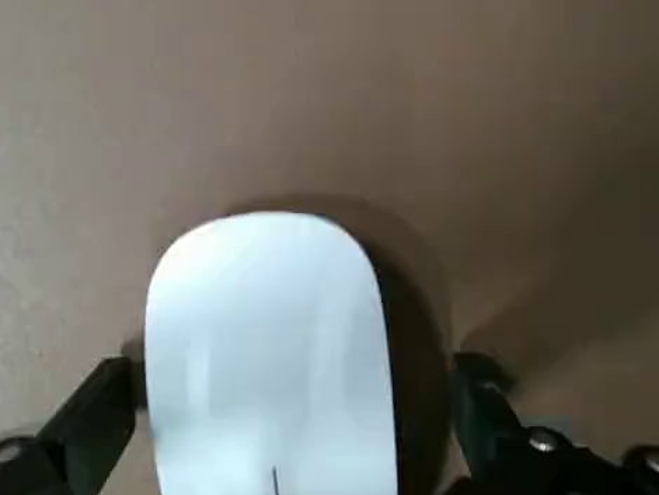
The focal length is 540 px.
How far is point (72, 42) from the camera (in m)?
0.134
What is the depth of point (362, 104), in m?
0.137
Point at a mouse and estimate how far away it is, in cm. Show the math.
Pixel: (267, 363)
Edge pixels: (146, 366), (387, 355)
Size in the image = √((387 − 146)² + (366 − 355)²) = 241 px
Actual size ≈ 5.7 cm
Depth = focal length × actual size ÷ size in the image = 540 × 5.7 ÷ 241 = 12.8 cm
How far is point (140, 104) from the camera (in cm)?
13.7
